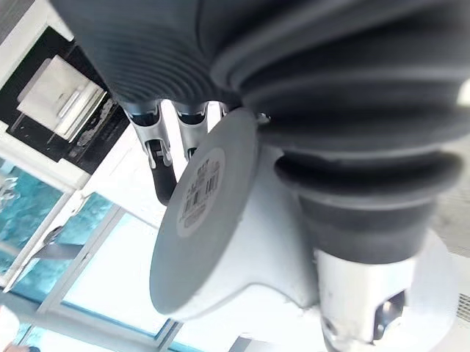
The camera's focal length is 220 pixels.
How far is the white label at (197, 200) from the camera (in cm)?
9.8
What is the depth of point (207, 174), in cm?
10.2
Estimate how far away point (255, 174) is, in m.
0.071
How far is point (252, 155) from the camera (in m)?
0.074
